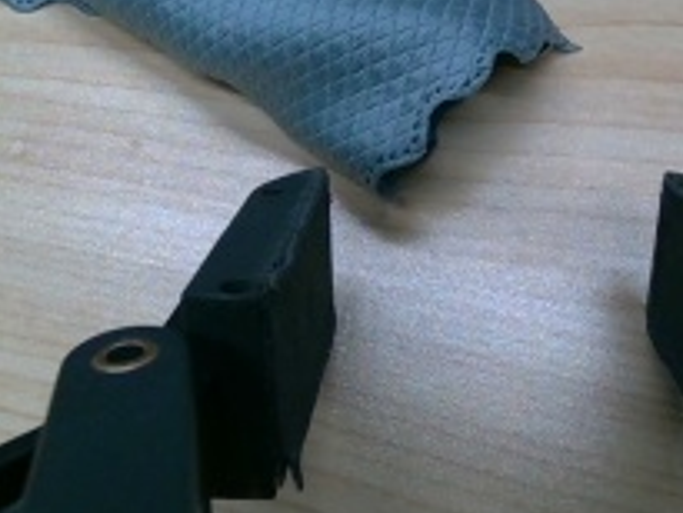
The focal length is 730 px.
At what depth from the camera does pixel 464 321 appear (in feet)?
0.353

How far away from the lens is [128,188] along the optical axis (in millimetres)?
124

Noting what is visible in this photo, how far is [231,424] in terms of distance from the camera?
7.4 cm

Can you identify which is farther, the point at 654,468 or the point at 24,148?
the point at 24,148

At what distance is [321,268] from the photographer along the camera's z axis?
0.293 ft

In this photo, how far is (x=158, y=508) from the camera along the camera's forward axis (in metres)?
0.053

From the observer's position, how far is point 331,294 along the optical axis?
0.109m

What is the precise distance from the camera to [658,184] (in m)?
0.114

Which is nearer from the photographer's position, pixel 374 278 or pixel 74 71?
pixel 374 278

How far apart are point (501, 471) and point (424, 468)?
10 millimetres

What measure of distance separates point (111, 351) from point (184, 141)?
2.52 inches

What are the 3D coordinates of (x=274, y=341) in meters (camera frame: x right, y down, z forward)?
(-0.006, 0.008, 0.070)

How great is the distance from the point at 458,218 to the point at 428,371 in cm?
2.6

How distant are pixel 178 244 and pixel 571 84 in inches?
2.86

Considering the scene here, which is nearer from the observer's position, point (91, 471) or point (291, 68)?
point (91, 471)

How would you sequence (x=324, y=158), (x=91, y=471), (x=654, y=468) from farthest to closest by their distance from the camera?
1. (x=324, y=158)
2. (x=654, y=468)
3. (x=91, y=471)

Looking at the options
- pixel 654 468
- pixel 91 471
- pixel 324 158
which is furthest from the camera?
pixel 324 158

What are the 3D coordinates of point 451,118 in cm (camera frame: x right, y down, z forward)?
(1.9, -2.4, 12.4)

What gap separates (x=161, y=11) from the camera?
0.413 ft

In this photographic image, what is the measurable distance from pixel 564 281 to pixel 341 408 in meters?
0.038

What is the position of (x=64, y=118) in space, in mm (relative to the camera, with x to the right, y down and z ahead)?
(-48, -24, 132)

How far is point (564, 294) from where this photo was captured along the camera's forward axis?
4.23 inches

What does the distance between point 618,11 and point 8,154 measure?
0.113 metres
